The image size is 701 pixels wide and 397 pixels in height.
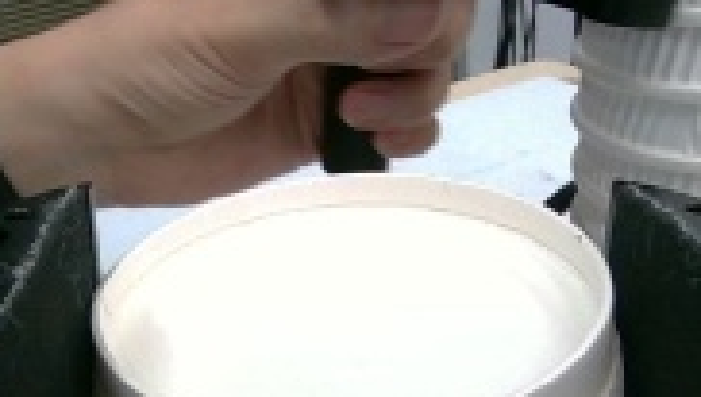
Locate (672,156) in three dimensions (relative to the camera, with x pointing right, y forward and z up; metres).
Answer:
(0.066, 0.181, 0.008)

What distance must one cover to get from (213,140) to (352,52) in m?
0.070

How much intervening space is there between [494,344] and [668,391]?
0.021 m

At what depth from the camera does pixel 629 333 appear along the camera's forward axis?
0.103 meters

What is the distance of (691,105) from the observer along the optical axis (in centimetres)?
17.6

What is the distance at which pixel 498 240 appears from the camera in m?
0.114

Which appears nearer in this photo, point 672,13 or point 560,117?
point 672,13

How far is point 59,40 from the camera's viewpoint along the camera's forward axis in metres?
0.246

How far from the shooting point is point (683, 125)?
7.02 inches

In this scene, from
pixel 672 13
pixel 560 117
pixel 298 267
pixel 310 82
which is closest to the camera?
pixel 298 267

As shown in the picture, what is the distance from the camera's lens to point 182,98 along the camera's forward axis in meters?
0.236

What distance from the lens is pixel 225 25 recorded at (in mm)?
223

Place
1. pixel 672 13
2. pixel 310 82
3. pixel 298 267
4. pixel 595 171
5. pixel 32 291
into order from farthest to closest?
pixel 310 82 > pixel 595 171 > pixel 672 13 > pixel 298 267 > pixel 32 291

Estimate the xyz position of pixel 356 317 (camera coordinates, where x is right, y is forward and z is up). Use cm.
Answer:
(0.1, 9.6, -1.4)

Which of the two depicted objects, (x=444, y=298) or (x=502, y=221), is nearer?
(x=444, y=298)

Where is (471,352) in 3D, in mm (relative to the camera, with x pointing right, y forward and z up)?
(13, 89, -17)

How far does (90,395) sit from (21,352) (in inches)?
0.88

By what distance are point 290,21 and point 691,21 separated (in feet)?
0.308

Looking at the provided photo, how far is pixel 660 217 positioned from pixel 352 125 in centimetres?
17.2

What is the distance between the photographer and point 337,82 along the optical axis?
0.869 ft

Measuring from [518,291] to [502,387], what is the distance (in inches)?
0.69

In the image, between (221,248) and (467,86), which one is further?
(467,86)

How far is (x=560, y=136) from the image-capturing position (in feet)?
2.073
